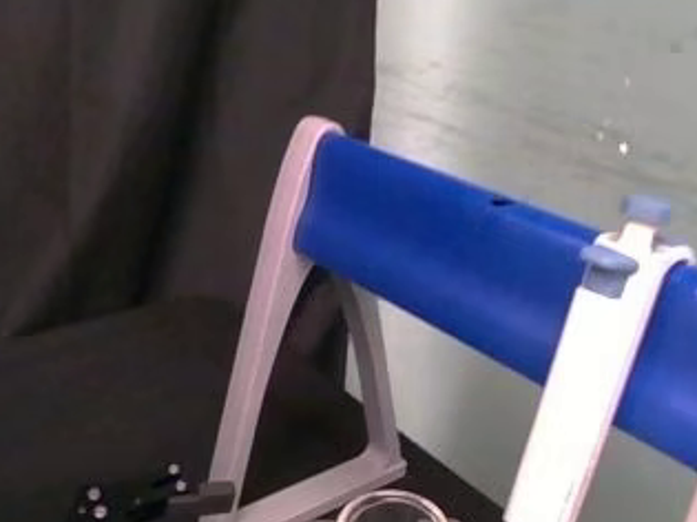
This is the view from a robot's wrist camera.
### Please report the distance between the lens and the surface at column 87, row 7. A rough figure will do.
From the lens, the surface at column 87, row 7 is about 75 centimeters away.

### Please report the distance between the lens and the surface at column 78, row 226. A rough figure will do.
From the lens, the surface at column 78, row 226 is about 80 centimeters away.

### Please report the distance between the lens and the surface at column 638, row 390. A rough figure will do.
From the lens, the surface at column 638, row 390 is about 34 centimeters away.

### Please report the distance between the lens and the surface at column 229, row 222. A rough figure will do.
From the lens, the surface at column 229, row 222 is about 90 centimeters away.

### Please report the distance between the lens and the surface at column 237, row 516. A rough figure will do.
From the lens, the surface at column 237, row 516 is about 58 centimeters away.

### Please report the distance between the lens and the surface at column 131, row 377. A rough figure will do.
From the lens, the surface at column 131, row 377 is about 76 centimeters away.

